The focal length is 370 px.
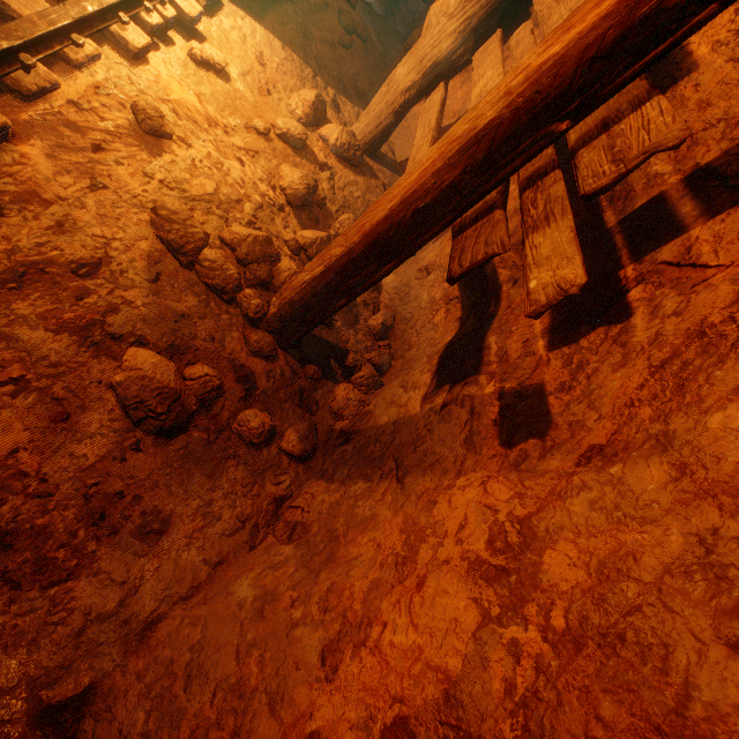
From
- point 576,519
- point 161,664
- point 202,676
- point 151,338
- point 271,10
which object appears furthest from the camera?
point 271,10

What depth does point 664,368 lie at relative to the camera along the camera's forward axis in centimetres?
114

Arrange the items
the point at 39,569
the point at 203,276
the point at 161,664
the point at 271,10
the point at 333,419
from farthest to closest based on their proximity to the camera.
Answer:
the point at 271,10, the point at 333,419, the point at 203,276, the point at 39,569, the point at 161,664

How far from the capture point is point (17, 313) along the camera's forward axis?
1566 mm

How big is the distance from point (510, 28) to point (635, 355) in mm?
4222

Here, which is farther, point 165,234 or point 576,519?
point 165,234

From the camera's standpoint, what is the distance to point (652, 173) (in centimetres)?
160

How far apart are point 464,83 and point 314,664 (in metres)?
5.02

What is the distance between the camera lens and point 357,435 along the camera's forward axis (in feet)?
7.27

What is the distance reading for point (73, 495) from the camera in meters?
1.55

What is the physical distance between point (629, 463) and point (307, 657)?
3.65 ft

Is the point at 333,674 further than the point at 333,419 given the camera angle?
No

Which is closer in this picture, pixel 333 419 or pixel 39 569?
pixel 39 569

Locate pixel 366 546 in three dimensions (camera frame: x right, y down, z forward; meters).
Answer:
(-0.01, 0.69, 1.45)

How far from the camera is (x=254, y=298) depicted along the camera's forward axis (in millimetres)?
2152

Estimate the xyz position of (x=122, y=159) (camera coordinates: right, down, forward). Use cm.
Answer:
(-136, -115, 203)

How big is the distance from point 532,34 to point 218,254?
2254 millimetres

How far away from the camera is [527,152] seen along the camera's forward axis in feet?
3.96

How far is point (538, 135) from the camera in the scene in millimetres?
1163

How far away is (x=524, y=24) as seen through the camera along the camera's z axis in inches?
92.0

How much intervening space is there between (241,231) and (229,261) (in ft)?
0.63

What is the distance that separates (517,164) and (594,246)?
0.76 m

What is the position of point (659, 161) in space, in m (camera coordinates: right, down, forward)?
(1.24, -0.89, 1.58)
